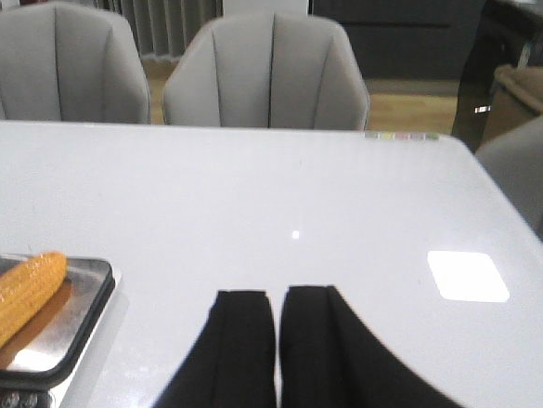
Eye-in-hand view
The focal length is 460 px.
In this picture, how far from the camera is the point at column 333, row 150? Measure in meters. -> Maybe 0.805m.
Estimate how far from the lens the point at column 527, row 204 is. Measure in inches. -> That's 30.5in.
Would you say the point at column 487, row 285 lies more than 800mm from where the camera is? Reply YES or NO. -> NO
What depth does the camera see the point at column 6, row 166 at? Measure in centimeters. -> 73.0cm.
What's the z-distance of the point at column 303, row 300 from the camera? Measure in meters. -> The depth is 0.103m.
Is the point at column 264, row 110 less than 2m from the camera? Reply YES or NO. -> YES
